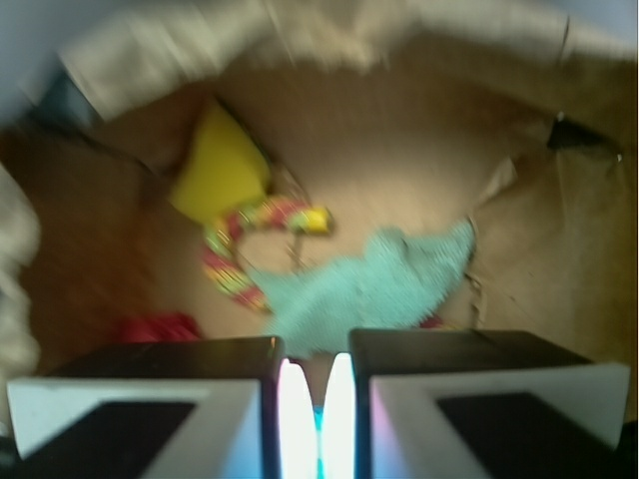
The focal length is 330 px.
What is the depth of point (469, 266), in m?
0.169
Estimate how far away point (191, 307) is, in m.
0.194
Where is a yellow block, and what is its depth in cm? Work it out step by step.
Position in the image: (227, 174)
Edge pixels: (206, 222), (243, 130)
Apparent span = sqrt((243 - 206)**2 + (222 - 130)**2) = 99 px
Actual span ~ 5.5 cm
Depth = focal length * actual span / apparent span = 330 * 5.5 / 99 = 18.3 cm
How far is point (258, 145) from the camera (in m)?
0.187
